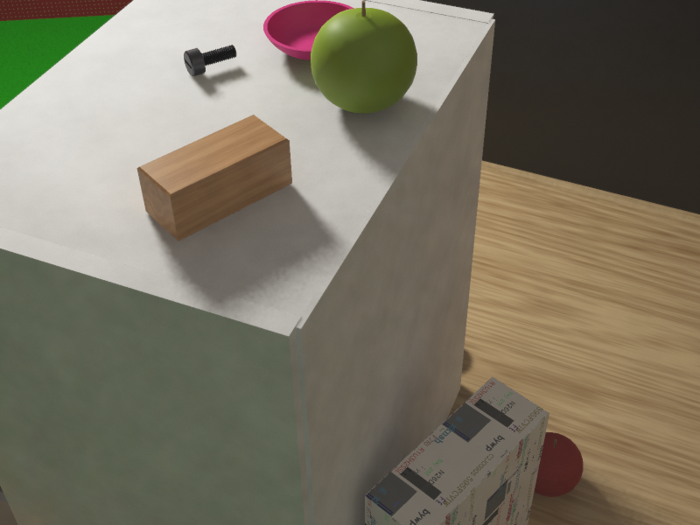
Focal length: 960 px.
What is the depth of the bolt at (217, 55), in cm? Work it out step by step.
Real size: about 3.9 cm
Edges: (185, 64), (236, 51)
Size in pixels = sqrt((236 - 185)^2 + (64 - 51)^2) = 53 px
Depth = focal length * real size / size in pixels = 960 * 3.9 / 53 = 70.6 cm
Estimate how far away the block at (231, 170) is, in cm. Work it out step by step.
Real size: about 9.6 cm
Edges: (145, 210), (289, 144)
Size in pixels = sqrt((289 - 145)^2 + (210 - 144)^2) = 158 px
Depth = focal length * real size / size in pixels = 960 * 9.6 / 158 = 58.3 cm
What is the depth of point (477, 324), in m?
1.140
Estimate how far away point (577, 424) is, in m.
1.029
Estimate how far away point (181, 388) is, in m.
0.589
